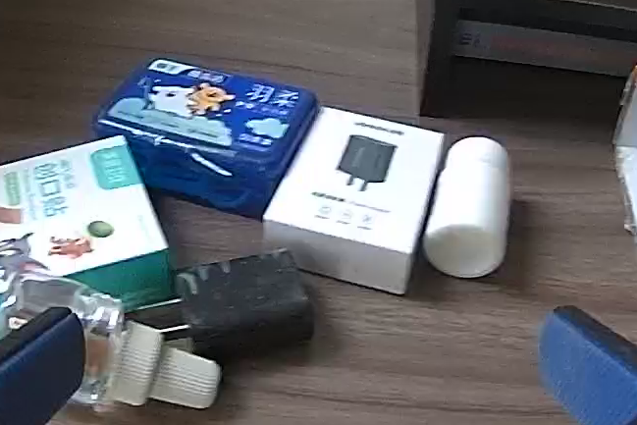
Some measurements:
If the image centre were the origin and the x-axis pointed right, would the green box at (29, 234)'s x value be negative or positive?
negative
With col = int(2 * x / width), which index would the green box at (29, 234) get, column 0 or column 1?
column 0
